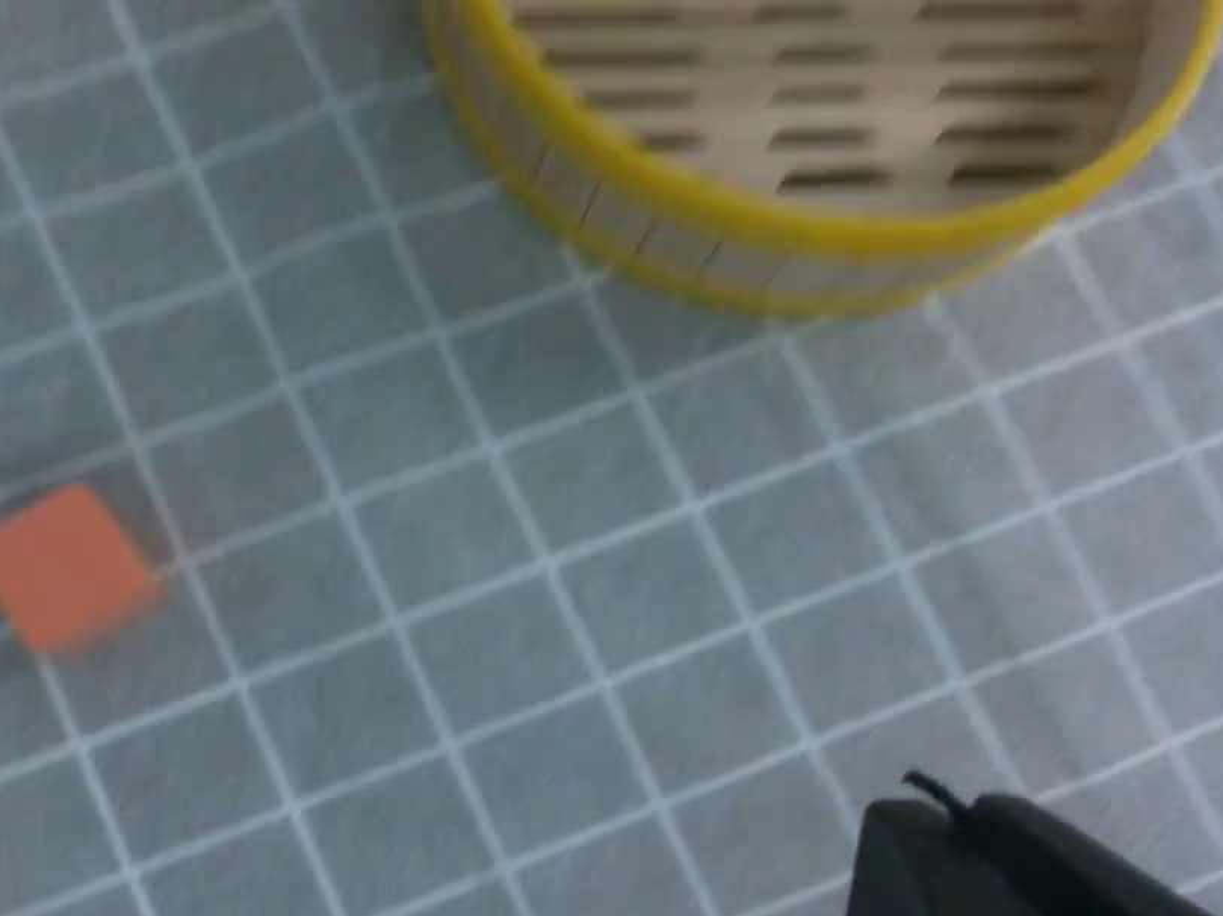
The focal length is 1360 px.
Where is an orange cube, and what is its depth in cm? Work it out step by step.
Pixel: (56, 561)
Edge pixels: (3, 611), (123, 530)
Size in the image = sqrt((123 - 3)**2 + (611 - 530)**2) = 145 px
Physical size ~ 3.7 cm
Distance = focal length * physical size / size in the image = 1360 * 3.7 / 145 = 34.7 cm
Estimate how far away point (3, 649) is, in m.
0.386
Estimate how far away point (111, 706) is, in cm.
38.5
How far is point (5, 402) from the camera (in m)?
0.397
